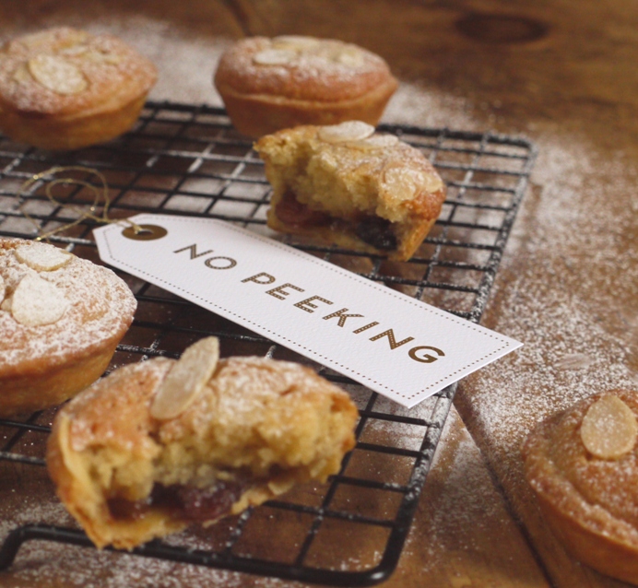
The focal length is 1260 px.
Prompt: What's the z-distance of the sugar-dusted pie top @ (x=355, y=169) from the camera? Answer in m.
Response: I'd say 0.366 m.

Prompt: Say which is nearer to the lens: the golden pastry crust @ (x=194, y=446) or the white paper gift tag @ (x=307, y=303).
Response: The golden pastry crust is in front.

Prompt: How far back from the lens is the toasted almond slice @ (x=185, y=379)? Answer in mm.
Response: About 276 mm from the camera.

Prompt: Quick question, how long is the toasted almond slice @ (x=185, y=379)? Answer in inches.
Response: Around 0.9 in long.

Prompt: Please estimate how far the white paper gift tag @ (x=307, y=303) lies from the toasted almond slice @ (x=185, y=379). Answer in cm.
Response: They're about 6.3 cm apart.

